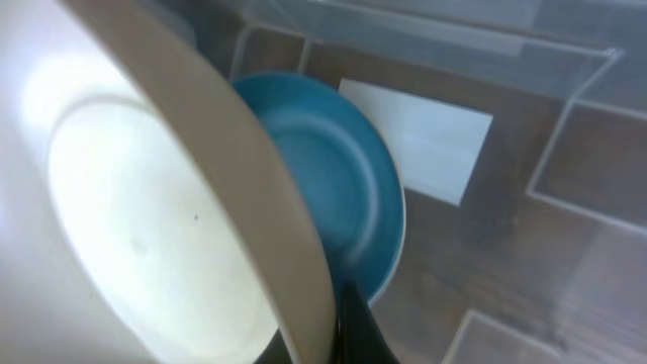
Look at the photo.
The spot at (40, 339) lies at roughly 14.9 centimeters from the camera.
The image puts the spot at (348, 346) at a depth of 6.5 centimeters.
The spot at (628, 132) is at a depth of 21.5 centimeters.
